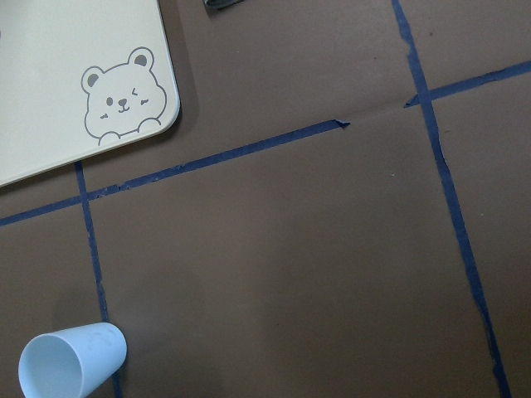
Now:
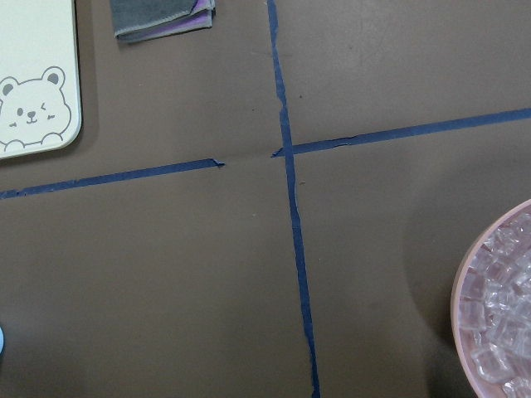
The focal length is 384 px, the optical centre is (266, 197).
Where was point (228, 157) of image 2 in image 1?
[353, 114]
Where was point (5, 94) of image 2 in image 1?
[90, 85]
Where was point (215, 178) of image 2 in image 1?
[340, 140]
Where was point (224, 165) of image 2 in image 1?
[349, 124]
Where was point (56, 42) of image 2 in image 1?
[138, 21]
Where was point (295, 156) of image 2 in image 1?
[434, 102]
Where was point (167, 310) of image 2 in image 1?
[305, 292]
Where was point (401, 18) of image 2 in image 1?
out of view
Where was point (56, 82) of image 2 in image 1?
[144, 64]
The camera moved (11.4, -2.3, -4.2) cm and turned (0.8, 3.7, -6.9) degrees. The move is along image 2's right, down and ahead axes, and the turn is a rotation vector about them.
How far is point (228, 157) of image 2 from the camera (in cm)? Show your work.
Match in image 1: (353, 114)
Lens distortion: small
Corrected for the turn = (353, 114) rotated by (-0.8, -3.7, 6.9) degrees = (336, 130)
Parallax in x = 336 - 228 = 108 px
Pixels from centre = 336 - 266 = 70 px
Depth = (focal length * move right - pixels from centre * move ahead) / parallax = (384 * 11.4 - 70 * (-4.2)) / 108 = (4377.6 - (-294)) / 108 = 4671.6 / 108 = 43.3 cm
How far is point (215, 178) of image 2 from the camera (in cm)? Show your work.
Match in image 1: (340, 140)
Lens distortion: small
Corrected for the turn = (340, 140) rotated by (-0.8, -3.7, 6.9) degrees = (320, 154)
Parallax in x = 320 - 215 = 105 px
Pixels from centre = 320 - 266 = 54 px
Depth = (focal length * move right - pixels from centre * move ahead) / parallax = (384 * 11.4 - 54 * (-4.2)) / 105 = (4377.6 - (-226.8)) / 105 = 4604.4 / 105 = 43.9 cm
